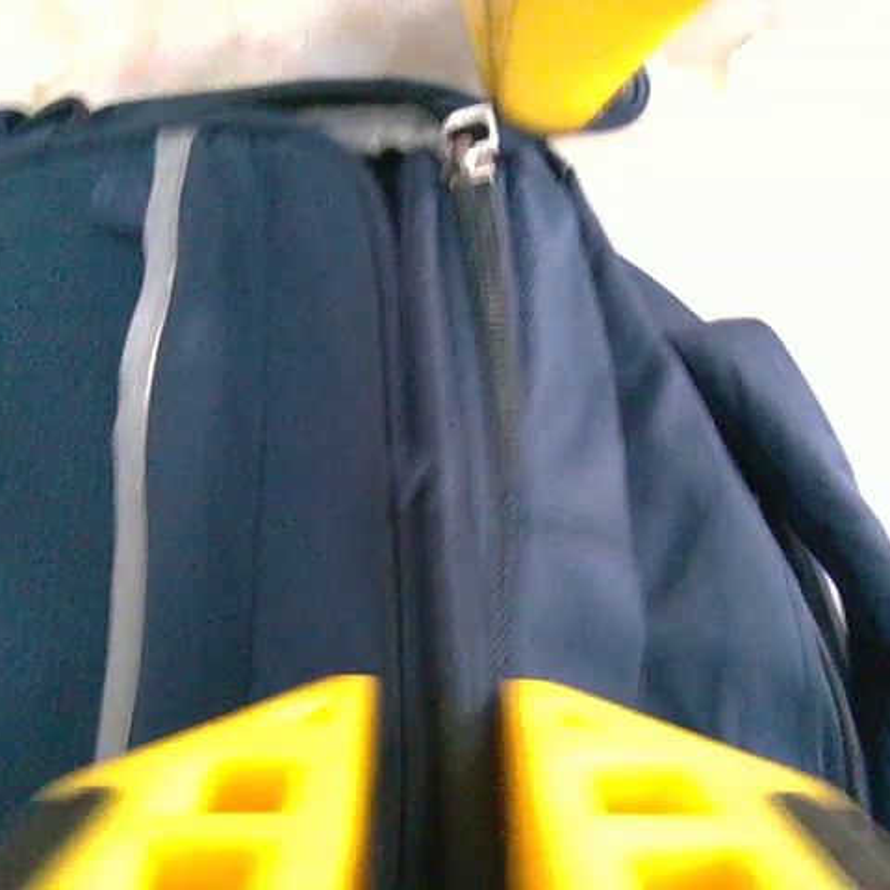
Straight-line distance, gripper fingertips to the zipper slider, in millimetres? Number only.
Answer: 92
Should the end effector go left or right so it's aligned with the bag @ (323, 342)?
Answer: left
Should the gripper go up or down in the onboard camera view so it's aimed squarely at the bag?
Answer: up
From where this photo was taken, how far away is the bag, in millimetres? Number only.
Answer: 123
